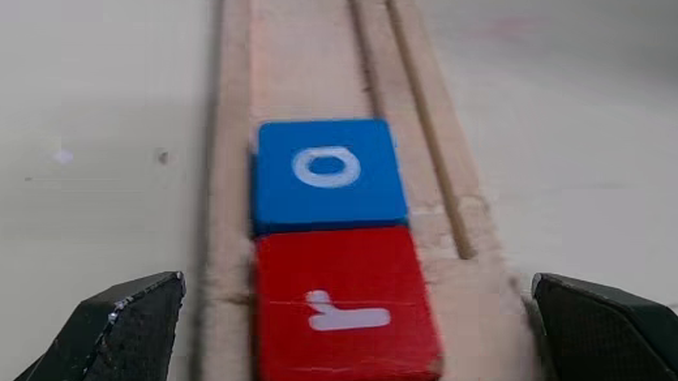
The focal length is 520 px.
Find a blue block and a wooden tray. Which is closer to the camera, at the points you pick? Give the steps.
Blue block: pixel (325, 174), depth ~ 10.9 cm
Wooden tray: pixel (325, 39), depth ~ 15.4 cm
Depths: 10.9 < 15.4
Closer: blue block
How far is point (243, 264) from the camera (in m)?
0.103
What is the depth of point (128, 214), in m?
0.115
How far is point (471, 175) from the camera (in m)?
0.119
